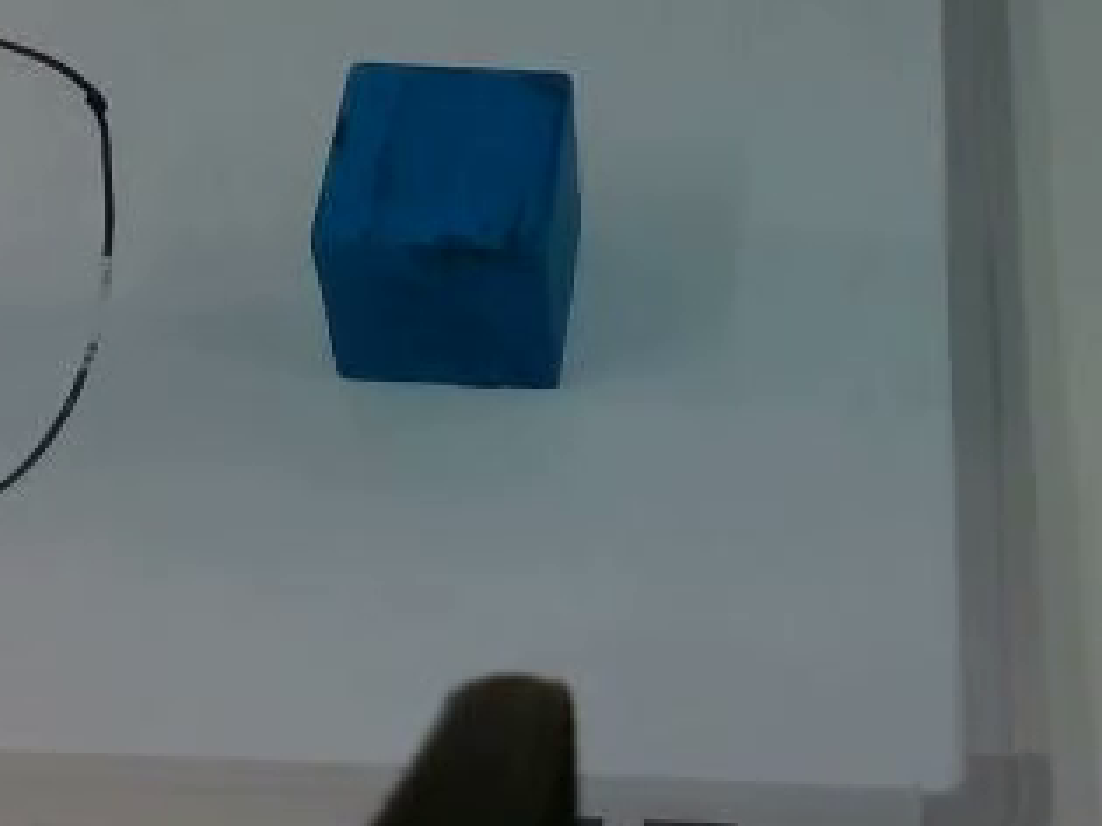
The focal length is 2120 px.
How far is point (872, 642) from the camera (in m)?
0.43
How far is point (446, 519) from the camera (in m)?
0.45
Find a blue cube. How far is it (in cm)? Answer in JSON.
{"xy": [449, 183], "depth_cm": 43.9}
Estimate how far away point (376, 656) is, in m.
0.43
